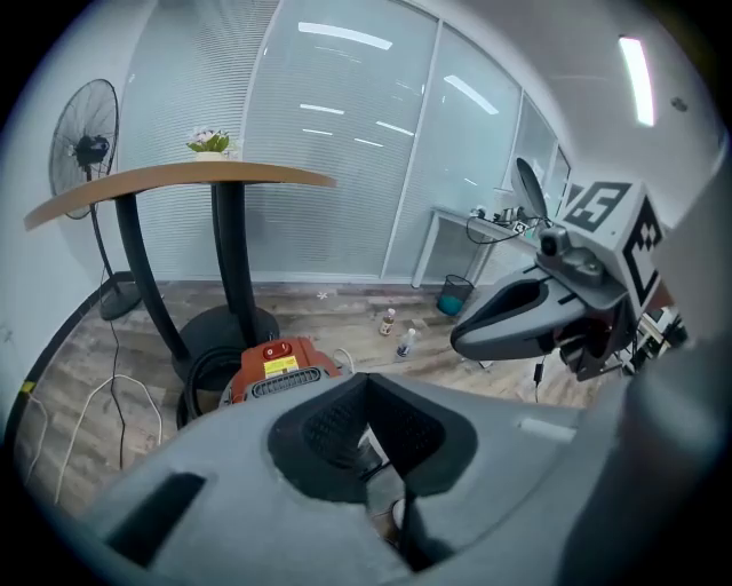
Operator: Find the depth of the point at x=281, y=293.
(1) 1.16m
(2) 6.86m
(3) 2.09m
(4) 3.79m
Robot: (1)
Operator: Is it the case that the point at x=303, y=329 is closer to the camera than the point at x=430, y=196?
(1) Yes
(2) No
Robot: (1)
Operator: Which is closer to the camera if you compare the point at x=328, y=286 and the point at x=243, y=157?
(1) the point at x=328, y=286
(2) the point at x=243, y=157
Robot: (2)
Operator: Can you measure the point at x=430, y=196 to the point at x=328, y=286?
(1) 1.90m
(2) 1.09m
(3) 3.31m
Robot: (2)
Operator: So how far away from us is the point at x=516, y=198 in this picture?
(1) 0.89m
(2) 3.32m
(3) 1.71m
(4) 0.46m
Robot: (1)
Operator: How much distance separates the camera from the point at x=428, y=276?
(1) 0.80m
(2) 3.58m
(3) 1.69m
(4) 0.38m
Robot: (3)
